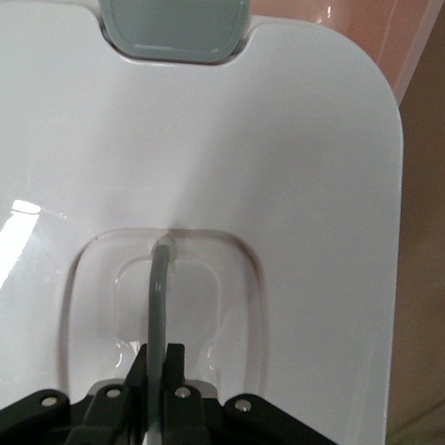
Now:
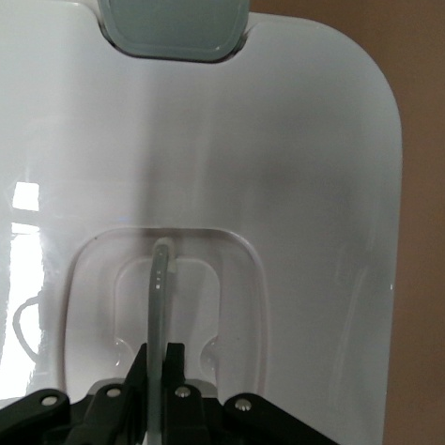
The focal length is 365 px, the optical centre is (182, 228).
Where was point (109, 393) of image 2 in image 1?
on the gripper
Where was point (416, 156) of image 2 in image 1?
out of view
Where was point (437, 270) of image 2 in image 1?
[439, 142]
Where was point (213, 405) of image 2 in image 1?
on the gripper
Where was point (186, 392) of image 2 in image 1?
on the gripper
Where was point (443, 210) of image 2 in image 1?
out of view
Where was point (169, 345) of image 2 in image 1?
on the gripper
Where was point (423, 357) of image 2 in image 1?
[404, 207]
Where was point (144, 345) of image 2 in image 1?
on the gripper
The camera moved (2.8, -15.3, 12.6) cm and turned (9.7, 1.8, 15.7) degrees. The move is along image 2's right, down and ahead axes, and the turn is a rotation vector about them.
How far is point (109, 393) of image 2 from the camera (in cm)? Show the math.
In image 1: it moves with the camera, so can't triangulate
Depth by eye ~ 11.7 cm
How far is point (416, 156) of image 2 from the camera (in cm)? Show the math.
In image 1: out of view, so can't triangulate
Depth by eye ~ 34.0 cm
